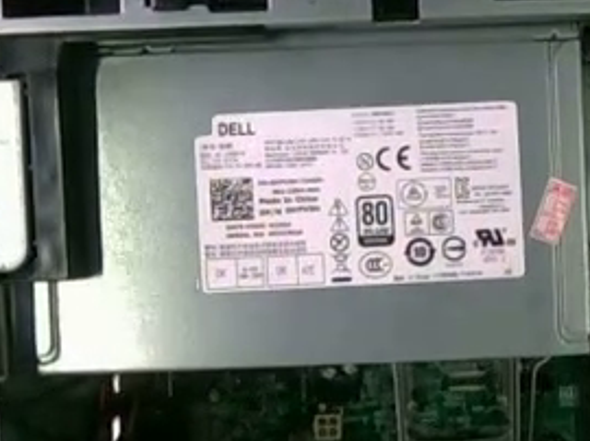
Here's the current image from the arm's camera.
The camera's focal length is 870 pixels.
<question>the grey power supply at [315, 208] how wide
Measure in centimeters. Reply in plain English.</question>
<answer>The real width of the grey power supply at [315, 208] is roughly 7.9 centimeters.</answer>
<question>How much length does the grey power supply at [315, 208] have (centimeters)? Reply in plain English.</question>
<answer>The true length of the grey power supply at [315, 208], not its pixel size, is 11.4 centimeters.</answer>
